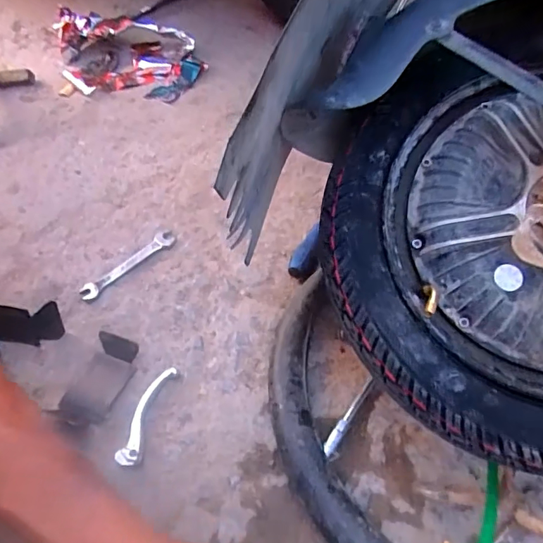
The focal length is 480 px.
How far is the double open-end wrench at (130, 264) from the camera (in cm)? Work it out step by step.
Edges: (81, 297), (173, 233)
Real span parallel to the image plane: about 15.5 cm
Apparent span = sqrt((173 - 81)^2 + (297 - 233)^2) = 112 px
Depth = focal length * real span / apparent span = 480 * 15.5 / 112 = 66.4 cm
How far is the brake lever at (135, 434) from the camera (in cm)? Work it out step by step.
Edges: (169, 367), (124, 466)
Real span parallel to the image plane: about 11.7 cm
Apparent span = sqrt((169 - 124)^2 + (466 - 367)^2) = 109 px
Depth = focal length * real span / apparent span = 480 * 11.7 / 109 = 51.5 cm
